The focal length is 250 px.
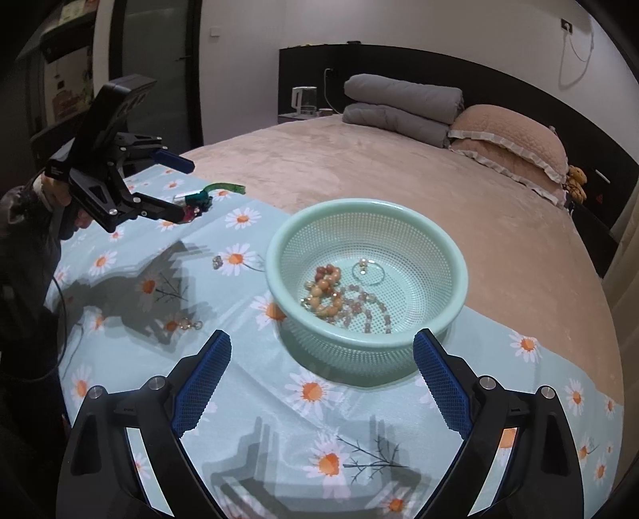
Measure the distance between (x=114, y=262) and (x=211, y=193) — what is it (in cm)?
25.4

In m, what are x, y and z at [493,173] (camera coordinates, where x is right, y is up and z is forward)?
(0.774, 0.410, 0.833)

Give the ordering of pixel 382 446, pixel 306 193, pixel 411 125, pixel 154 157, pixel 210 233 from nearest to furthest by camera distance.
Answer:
pixel 382 446, pixel 154 157, pixel 210 233, pixel 306 193, pixel 411 125

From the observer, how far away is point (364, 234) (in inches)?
13.12

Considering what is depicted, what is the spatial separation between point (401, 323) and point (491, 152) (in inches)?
45.18

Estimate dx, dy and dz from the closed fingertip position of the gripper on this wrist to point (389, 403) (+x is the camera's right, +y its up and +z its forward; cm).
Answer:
(6.4, -9.1, 6.6)

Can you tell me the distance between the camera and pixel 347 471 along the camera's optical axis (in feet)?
0.505

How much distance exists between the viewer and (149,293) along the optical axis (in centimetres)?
27.4

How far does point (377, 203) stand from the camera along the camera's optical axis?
308mm

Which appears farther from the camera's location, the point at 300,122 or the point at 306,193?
the point at 300,122

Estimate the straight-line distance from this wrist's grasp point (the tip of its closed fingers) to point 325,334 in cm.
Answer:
5.0

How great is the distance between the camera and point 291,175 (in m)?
0.546

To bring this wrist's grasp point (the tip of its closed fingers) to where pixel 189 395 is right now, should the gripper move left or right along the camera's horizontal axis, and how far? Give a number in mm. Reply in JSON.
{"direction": "left", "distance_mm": 47}

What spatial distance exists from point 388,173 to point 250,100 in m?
1.825

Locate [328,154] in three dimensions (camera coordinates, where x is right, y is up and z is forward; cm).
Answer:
(2.9, 33.4, 68.7)

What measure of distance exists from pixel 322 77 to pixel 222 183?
1735mm

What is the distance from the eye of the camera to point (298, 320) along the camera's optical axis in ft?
0.612

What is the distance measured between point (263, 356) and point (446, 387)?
0.642ft

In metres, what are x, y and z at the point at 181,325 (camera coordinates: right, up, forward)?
(-0.162, -0.070, 0.251)

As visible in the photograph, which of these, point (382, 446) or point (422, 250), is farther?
point (422, 250)

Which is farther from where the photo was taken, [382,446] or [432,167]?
[432,167]

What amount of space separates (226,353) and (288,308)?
0.088m

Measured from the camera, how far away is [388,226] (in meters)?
0.317

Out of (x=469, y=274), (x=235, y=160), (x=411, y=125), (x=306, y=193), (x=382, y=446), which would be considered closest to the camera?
(x=382, y=446)

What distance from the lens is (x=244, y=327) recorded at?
0.843 ft

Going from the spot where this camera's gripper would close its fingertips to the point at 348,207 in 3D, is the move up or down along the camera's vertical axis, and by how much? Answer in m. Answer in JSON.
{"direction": "up", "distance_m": 0.112}

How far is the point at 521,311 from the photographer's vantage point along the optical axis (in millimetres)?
272
